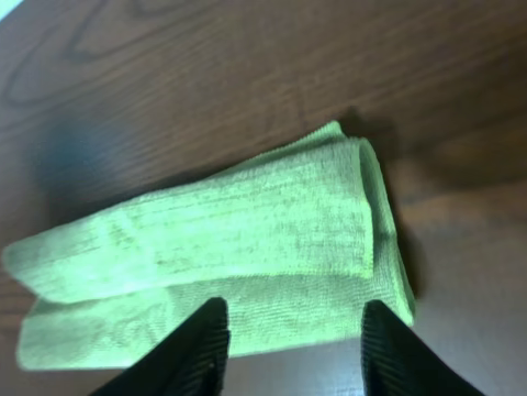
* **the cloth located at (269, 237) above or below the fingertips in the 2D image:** Above.
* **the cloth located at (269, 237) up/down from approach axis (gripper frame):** Down 2.8 cm.
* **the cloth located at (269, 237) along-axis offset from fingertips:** 9.4 cm.
